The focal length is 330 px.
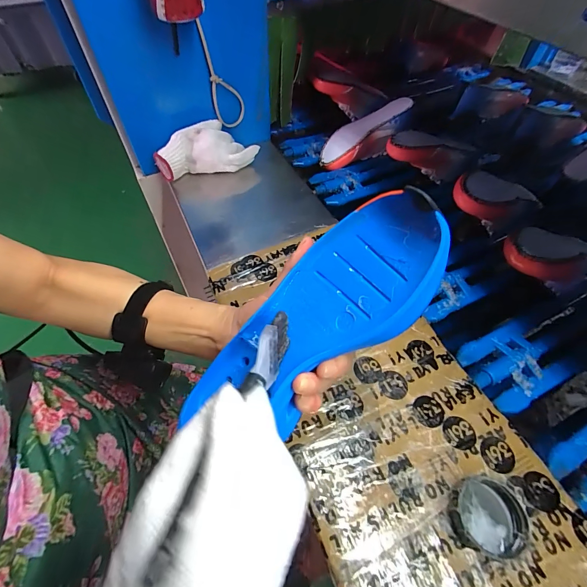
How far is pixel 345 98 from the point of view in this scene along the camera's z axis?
0.69m

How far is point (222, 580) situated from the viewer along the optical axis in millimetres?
157

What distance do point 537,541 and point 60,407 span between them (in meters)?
0.47

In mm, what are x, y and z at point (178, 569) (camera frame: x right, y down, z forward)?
(-52, 120, 154)

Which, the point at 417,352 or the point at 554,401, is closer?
the point at 417,352

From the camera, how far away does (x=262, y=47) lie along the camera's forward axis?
1.873ft

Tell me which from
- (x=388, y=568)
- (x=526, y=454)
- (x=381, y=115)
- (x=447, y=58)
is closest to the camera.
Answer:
(x=388, y=568)

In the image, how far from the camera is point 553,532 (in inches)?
13.78

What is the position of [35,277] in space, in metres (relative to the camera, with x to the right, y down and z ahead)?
(-0.249, -0.017, 0.298)

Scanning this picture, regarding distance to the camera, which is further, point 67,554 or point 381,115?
point 381,115

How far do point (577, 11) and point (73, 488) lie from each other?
54.6 cm

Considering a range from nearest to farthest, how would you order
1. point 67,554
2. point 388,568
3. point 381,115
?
1. point 67,554
2. point 388,568
3. point 381,115

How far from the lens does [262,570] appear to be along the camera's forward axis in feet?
0.56

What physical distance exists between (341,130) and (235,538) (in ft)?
2.35

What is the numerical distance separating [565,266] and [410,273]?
31.9 centimetres

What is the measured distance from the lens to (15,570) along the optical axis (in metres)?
0.25

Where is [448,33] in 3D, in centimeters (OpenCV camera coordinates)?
(42.9, -72.9, 87.0)

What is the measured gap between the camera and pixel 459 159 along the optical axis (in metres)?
0.62

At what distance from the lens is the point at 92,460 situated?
324 mm

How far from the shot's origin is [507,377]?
1.515 ft

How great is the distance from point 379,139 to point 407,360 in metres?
0.48

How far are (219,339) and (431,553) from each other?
10.85 inches

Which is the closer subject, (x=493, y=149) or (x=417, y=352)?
(x=417, y=352)
